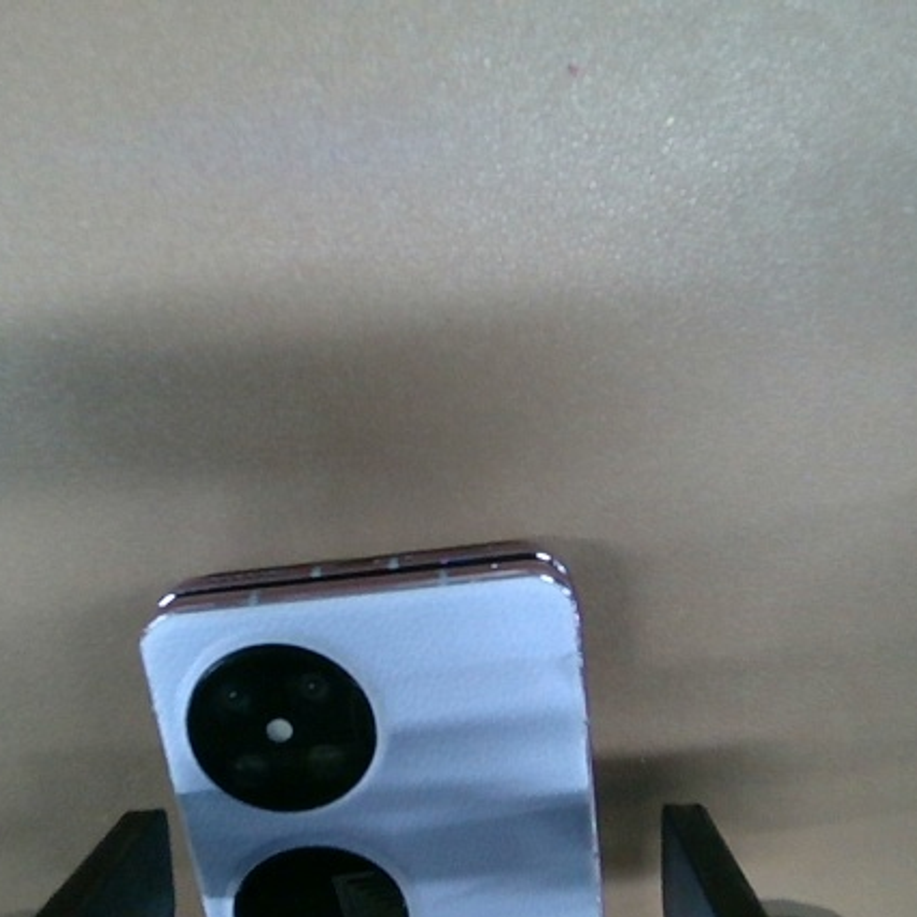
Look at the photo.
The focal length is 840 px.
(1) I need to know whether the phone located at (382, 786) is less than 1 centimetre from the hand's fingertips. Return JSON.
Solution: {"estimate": false}
